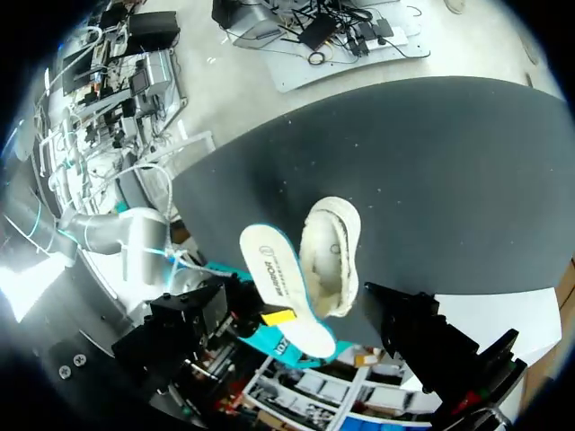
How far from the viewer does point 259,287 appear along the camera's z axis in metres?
0.22

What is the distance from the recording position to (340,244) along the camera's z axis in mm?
252

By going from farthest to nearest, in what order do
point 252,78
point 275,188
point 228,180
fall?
point 252,78
point 228,180
point 275,188

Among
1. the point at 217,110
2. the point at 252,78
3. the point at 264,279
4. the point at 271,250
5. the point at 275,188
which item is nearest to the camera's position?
the point at 271,250

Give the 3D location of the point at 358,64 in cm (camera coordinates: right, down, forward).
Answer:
(27.9, -68.0, 57.5)

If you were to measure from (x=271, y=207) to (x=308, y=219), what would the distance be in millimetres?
117

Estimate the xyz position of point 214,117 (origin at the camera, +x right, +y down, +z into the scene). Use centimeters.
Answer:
(-61.2, -80.5, 121.8)

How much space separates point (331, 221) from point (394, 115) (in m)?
0.16

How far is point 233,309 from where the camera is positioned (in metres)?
0.25

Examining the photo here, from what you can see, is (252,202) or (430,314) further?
(252,202)

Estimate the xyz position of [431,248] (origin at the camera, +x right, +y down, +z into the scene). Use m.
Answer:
(0.210, 0.041, 0.231)

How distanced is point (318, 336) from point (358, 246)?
159 mm

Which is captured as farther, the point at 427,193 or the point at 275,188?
the point at 275,188

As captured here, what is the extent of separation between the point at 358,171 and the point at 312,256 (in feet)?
0.57

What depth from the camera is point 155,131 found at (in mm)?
1633

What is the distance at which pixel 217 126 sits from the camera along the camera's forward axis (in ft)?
4.10

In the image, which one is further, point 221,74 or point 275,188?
point 221,74

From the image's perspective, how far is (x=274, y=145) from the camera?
0.28 meters

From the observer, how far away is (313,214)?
10.03 inches

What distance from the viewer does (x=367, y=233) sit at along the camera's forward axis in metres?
0.28

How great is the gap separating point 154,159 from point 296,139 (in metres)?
1.23

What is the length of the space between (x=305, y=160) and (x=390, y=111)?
5.50 inches

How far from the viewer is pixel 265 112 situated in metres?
1.00
